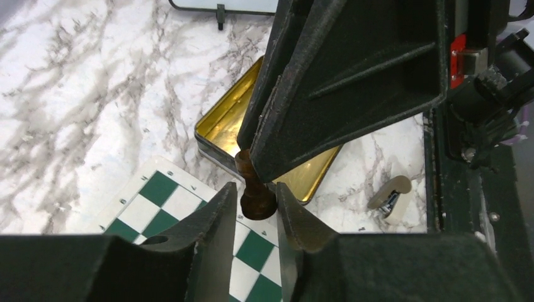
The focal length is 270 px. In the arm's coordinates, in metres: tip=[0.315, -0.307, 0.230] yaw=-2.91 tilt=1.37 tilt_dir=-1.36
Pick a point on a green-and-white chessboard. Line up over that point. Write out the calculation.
Green-and-white chessboard: pixel (164, 194)
Where the gripper would land: (256, 188)
Gap right in the image ≈ -0.108 m
Gap up in the image ≈ 0.069 m, after correcting for the viewing angle (in raw pixels, the point is below the landing spot)
Image right, in the arm's axes = (cos(yaw), sin(yaw)) = (cos(-2.91), sin(-2.91)) = (-0.973, -0.230)
Image up, in the arm's axes = (-sin(yaw), cos(yaw)) = (0.230, -0.973)
Move = gap right * image right + gap up * image up = -0.108 * (-0.973, -0.230) + 0.069 * (0.230, -0.973) = (0.121, -0.042) m
New position = tip + move = (0.315, -0.307) + (0.121, -0.042) = (0.436, -0.349) m
Distance to move = sqrt(0.121^2 + (-0.042)^2) = 0.128 m
Already lined up (within 0.02 m)? 0.128 >= 0.02, so no
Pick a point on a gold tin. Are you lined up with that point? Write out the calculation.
Gold tin: pixel (217, 126)
Where the gripper would land: (256, 188)
Gap right in the image ≈ -0.048 m
Gap up in the image ≈ 0.172 m
Image right, in the arm's axes = (cos(yaw), sin(yaw)) = (cos(-2.91), sin(-2.91)) = (-0.973, -0.230)
Image up, in the arm's axes = (-sin(yaw), cos(yaw)) = (0.230, -0.973)
Move = gap right * image right + gap up * image up = -0.048 * (-0.973, -0.230) + 0.172 * (0.230, -0.973) = (0.086, -0.156) m
New position = tip + move = (0.315, -0.307) + (0.086, -0.156) = (0.401, -0.463) m
Distance to move = sqrt(0.086^2 + (-0.156)^2) = 0.178 m
Lined up (within 0.02 m)? 0.178 >= 0.02, so no
